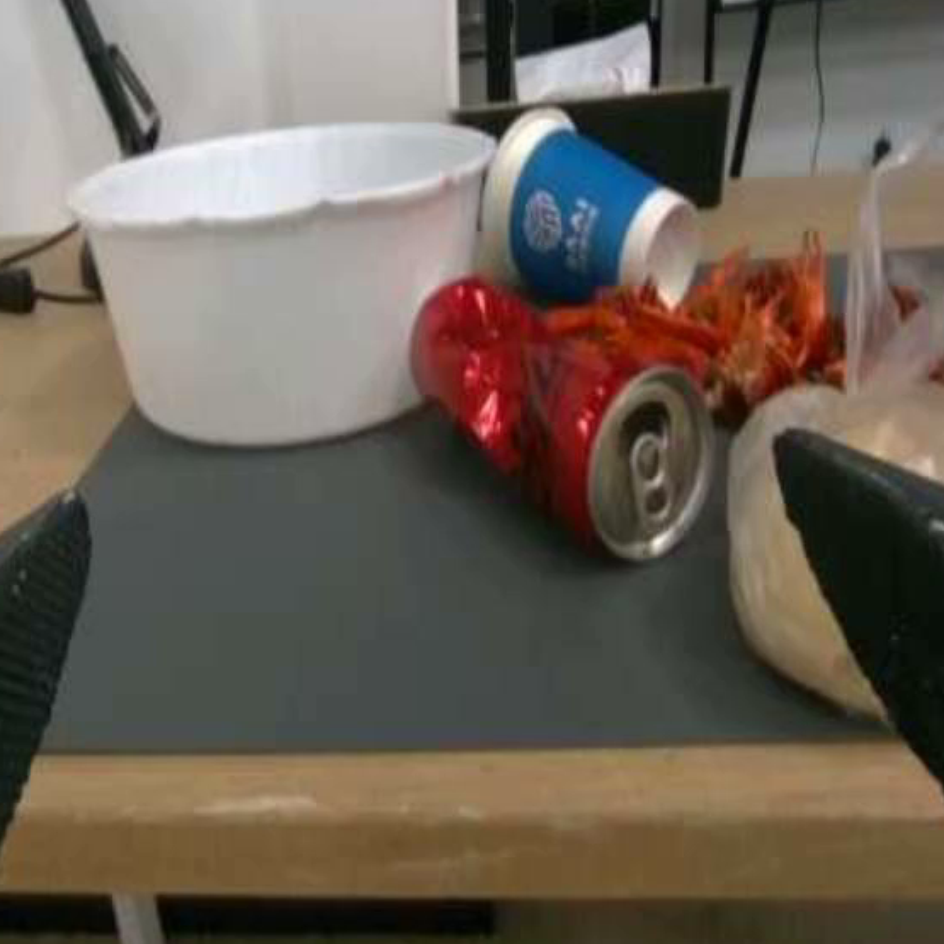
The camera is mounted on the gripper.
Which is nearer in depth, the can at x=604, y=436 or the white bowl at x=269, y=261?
In the comparison between the can at x=604, y=436 and the white bowl at x=269, y=261, the closer to the camera is the can.
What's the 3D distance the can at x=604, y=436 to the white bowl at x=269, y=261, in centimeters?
Going straight from the can at x=604, y=436 to the white bowl at x=269, y=261 covers 15.3 cm.
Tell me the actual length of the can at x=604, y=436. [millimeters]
Tip to tip, the can at x=604, y=436 measures about 132 mm.
